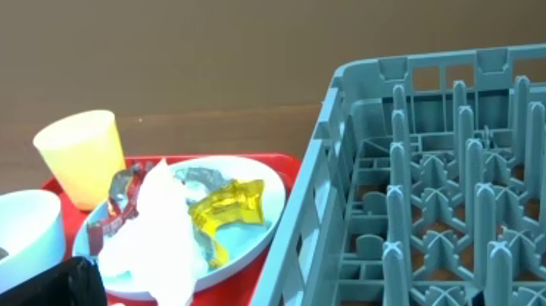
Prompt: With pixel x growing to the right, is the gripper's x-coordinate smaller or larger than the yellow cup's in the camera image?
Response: larger

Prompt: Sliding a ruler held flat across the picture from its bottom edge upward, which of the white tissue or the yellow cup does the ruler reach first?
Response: the white tissue

